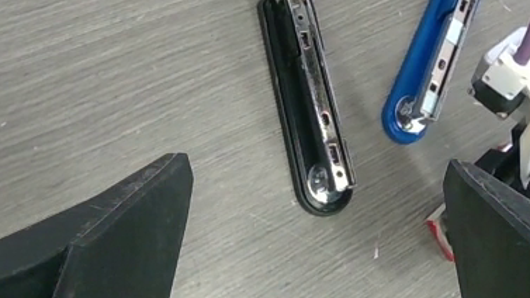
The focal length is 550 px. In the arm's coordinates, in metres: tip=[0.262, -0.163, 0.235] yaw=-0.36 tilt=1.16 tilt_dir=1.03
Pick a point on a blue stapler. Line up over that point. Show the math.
Blue stapler: pixel (415, 100)
Where the gripper would land: (186, 207)
Offset right in the picture ≈ 0.156 m
Offset up in the picture ≈ 0.080 m
Picture right, in the arm's axes = (cos(yaw), sin(yaw)) = (cos(-0.36), sin(-0.36)) = (0.936, -0.352)
Picture up, in the arm's axes = (-sin(yaw), cos(yaw)) = (0.352, 0.936)
Move = offset right * picture right + offset up * picture up = 0.156 * (0.936, -0.352) + 0.080 * (0.352, 0.936) = (0.174, 0.020) m
Target = tip + move = (0.262, -0.163) + (0.174, 0.020) = (0.436, -0.143) m
Length of the move = sqrt(0.174^2 + 0.020^2) = 0.175 m
Lined up to begin with (within 0.02 m)? 0.175 >= 0.02, so no
